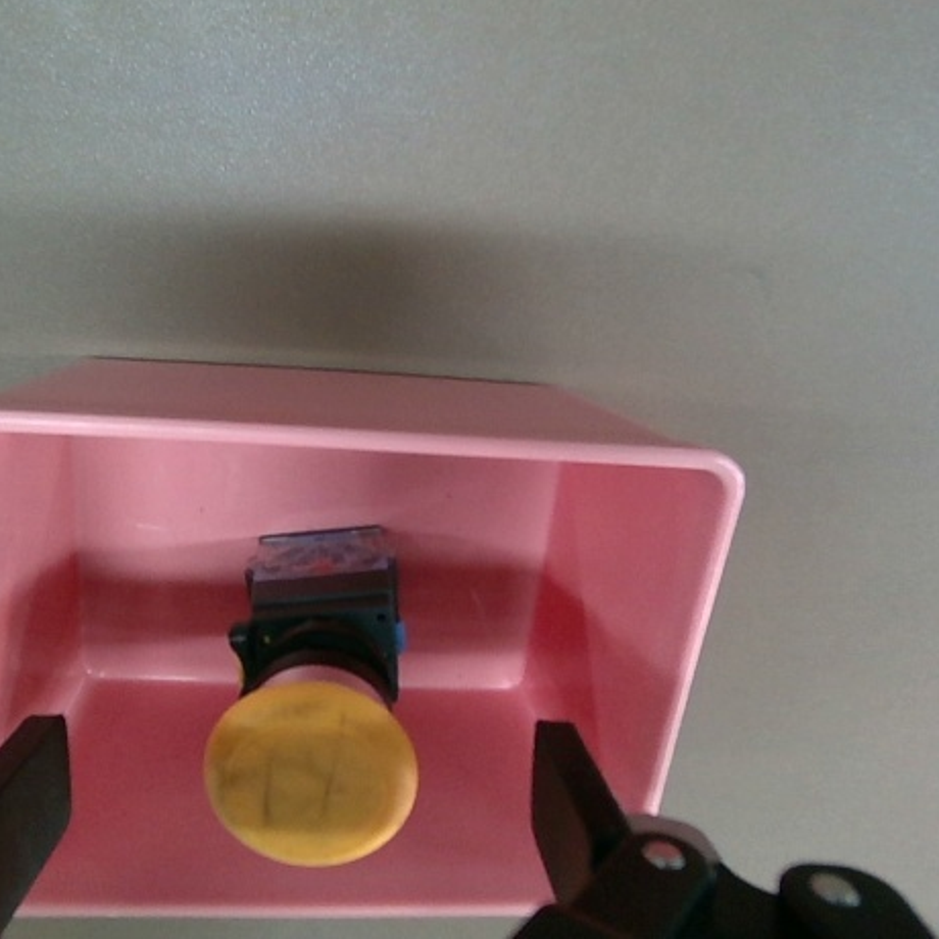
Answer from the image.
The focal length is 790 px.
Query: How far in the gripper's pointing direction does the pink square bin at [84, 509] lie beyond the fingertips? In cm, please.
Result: around 4.6 cm
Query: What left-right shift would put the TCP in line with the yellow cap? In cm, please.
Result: 0.2 cm to the right
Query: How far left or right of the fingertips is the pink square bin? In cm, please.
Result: 6.0 cm to the left
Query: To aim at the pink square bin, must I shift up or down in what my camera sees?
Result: up
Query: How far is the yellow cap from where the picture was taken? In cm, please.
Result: around 13.8 cm
